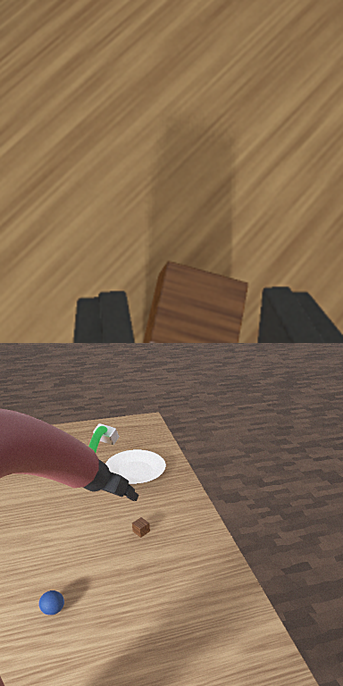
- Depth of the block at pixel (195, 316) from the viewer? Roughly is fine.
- 21 cm.
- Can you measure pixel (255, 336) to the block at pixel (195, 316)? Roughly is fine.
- 4 cm.
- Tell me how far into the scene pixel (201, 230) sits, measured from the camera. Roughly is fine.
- 24 cm.
